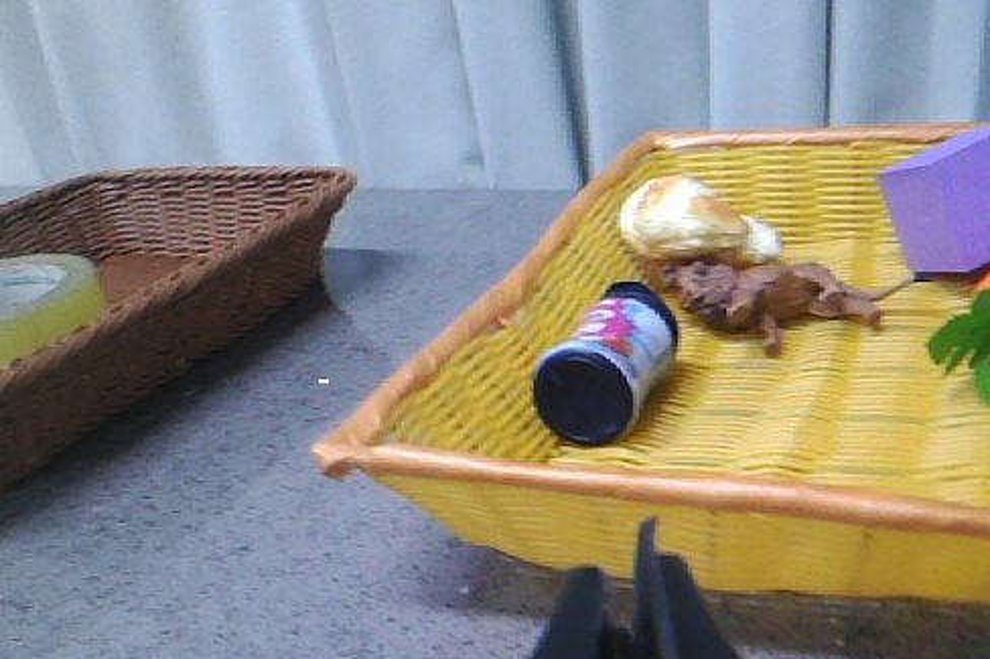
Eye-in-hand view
Compared to 2.1 centimetres, is the small dark jar wider? Return a boolean. true
What's the depth of the small dark jar in this frame? Use cm. 41.7 centimetres
Who is nearer to the camera, the yellow basket or the purple cube? the yellow basket
